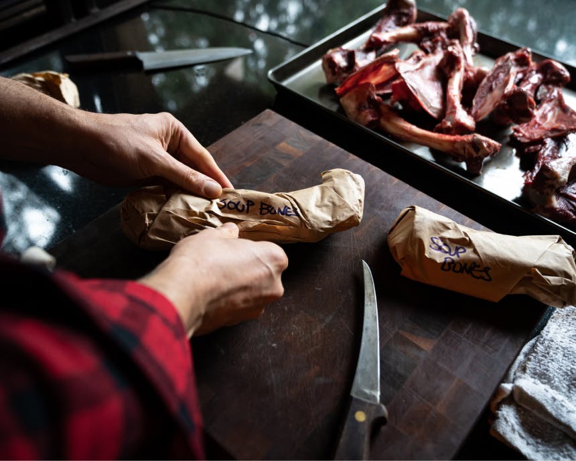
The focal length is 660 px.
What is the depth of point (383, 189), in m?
0.914
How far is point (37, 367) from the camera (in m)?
0.527
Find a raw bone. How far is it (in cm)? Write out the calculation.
Position in the image: (441, 141)
Opposite edges: (379, 120), (490, 155)
Apparent span = sqrt((490 - 379)**2 + (155 - 120)**2) = 116 px
True span ~ 18.0 cm
Depth = focal length * true span / apparent span = 660 * 18.0 / 116 = 102.4 cm
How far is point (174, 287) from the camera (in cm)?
65.8
